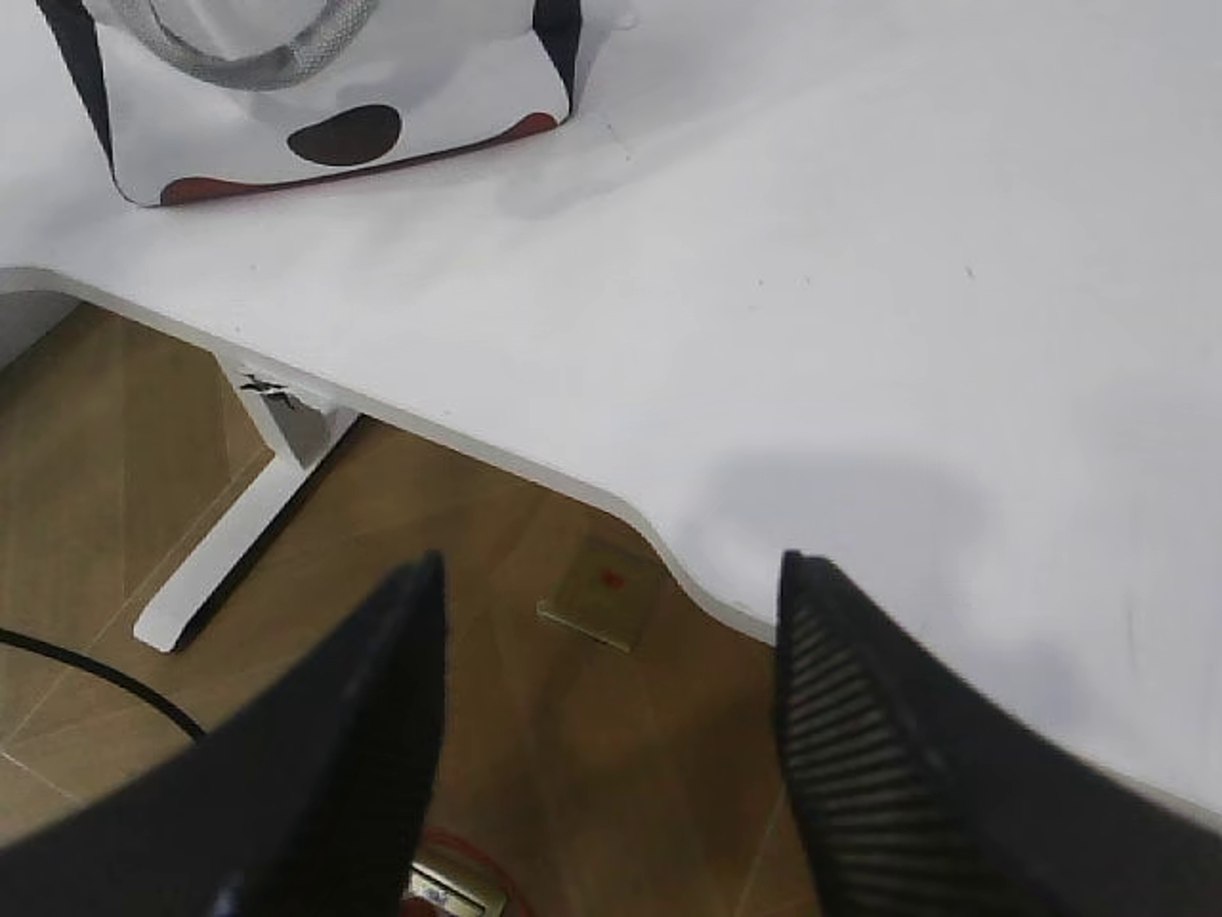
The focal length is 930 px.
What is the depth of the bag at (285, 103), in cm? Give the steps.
Physical size ≈ 23.7 cm
Endpoints: (84, 103), (571, 103)
Size in pixels = 571 − 84 = 487 px
Distance = focal length × physical size / size in pixels = 930 × 23.7 / 487 = 45.3 cm
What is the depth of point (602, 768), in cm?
110.3
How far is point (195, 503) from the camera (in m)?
1.34
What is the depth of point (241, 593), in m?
1.25
